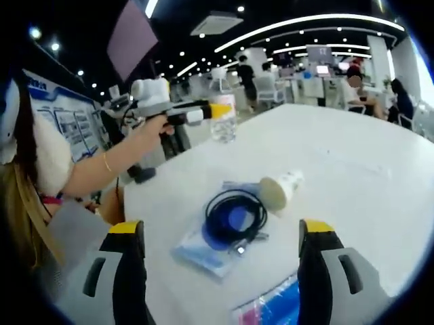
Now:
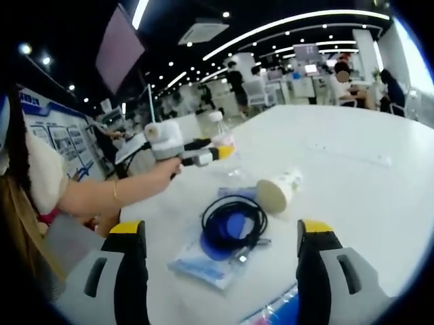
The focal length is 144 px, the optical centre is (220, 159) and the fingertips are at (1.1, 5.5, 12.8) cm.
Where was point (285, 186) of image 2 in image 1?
[287, 186]
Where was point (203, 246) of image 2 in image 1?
[205, 235]
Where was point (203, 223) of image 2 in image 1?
[206, 213]
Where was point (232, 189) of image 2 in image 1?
[237, 183]
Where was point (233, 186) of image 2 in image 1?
[237, 181]
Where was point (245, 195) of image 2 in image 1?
[248, 190]
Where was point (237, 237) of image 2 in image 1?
[238, 230]
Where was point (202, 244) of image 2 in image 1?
[204, 234]
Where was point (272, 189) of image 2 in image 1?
[274, 187]
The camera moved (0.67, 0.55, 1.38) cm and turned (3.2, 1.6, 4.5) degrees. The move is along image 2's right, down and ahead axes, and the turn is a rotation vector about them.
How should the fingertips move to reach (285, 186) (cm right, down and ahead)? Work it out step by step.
Same point in image 1: (287, 186)
Lens distortion: small
With the camera's turn undone = (287, 186) rotated by (-3.2, -1.6, -4.5) degrees = (285, 189)
Parallax in y = 189 - 186 = 3 px, too small to triangulate
Estimated depth ≈ 21.8 cm
Right of the camera ≈ 10.9 cm
Down from the camera ≈ 4.5 cm
Offset = (right, down, depth) - fingertips = (10.9, 4.5, 21.8) - (1.1, 5.5, 12.8) = (9.8, -1.0, 9.0) cm
Between the fingers? no
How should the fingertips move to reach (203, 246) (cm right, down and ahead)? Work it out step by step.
Same point in image 1: (205, 235)
Lens distortion: too large to triangulate
Estimated depth ≈ 21.8 cm
Right of the camera ≈ -2.9 cm
Down from the camera ≈ 15.1 cm
Offset = (right, down, depth) - fingertips = (-2.9, 15.1, 21.8) - (1.1, 5.5, 12.8) = (-4.0, 9.6, 9.0) cm
Between the fingers? no
